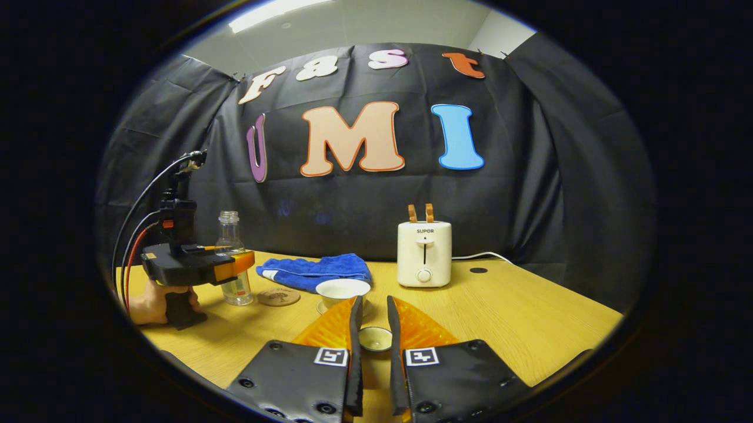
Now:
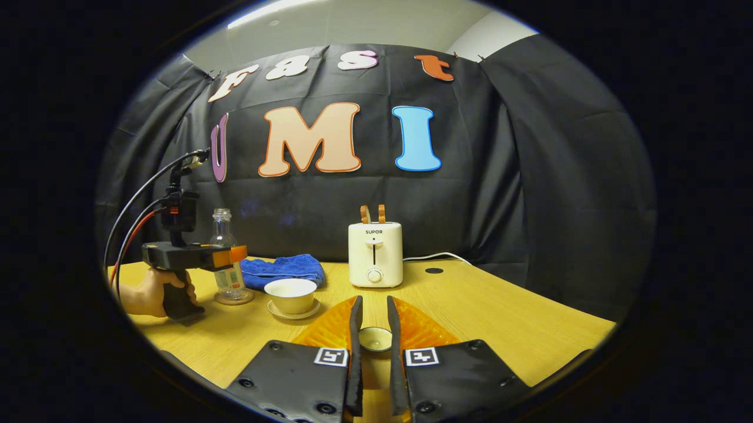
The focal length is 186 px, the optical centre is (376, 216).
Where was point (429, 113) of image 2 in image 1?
[468, 110]
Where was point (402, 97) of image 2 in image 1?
[439, 95]
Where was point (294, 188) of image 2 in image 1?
[338, 187]
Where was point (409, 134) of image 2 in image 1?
[450, 133]
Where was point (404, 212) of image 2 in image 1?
[450, 211]
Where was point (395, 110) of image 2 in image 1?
[434, 109]
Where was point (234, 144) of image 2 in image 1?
[273, 145]
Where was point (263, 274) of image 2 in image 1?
[309, 274]
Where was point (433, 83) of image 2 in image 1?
[467, 81]
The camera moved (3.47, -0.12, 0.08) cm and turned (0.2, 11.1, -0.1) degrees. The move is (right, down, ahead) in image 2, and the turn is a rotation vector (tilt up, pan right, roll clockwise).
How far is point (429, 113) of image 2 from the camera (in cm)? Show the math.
Match in image 1: (468, 110)
Lens distortion: too large to triangulate
Depth by eye ≈ 63.0 cm
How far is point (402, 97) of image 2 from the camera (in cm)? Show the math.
Match in image 1: (439, 95)
Lens distortion: too large to triangulate
Depth by eye ≈ 62.8 cm
